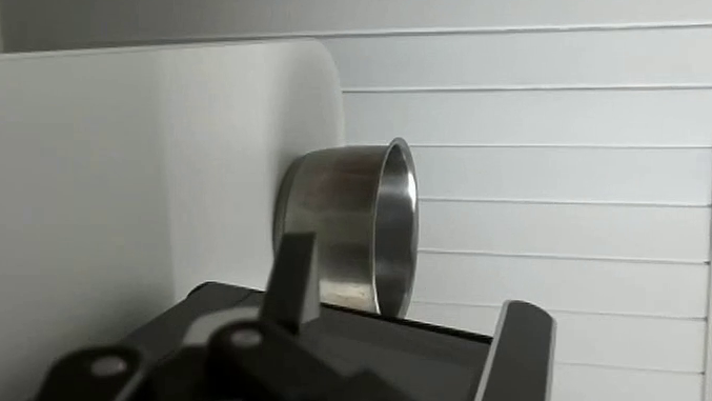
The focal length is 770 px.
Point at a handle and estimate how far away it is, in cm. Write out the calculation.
Location: (513, 371)
Edge pixels: (485, 363), (552, 383)
Size in the image = √((552 − 485)² + (383 − 363)²) = 70 px
Actual size ≈ 2.5 cm
Depth = focal length × actual size ÷ size in the image = 770 × 2.5 ÷ 70 = 27.5 cm
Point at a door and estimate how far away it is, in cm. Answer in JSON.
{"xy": [398, 361], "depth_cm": 35.7}
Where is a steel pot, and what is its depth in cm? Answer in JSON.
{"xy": [340, 227], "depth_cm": 55.0}
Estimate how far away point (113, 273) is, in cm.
37.8
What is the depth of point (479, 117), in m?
1.119
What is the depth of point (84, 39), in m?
1.235
